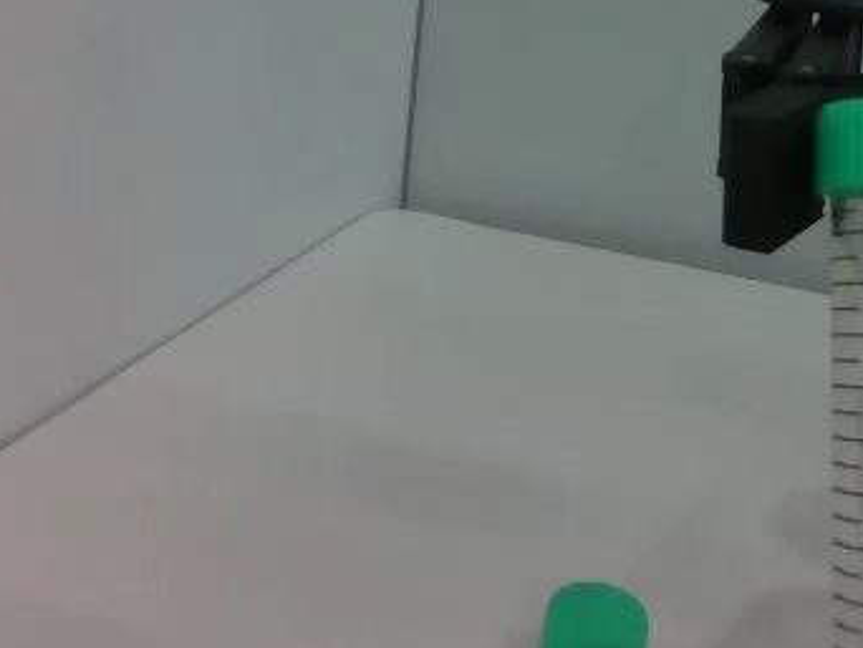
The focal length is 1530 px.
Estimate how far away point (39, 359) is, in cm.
58.3
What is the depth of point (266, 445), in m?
0.596
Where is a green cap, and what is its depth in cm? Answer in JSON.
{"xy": [594, 634], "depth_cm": 29.5}
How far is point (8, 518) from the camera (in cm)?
52.5
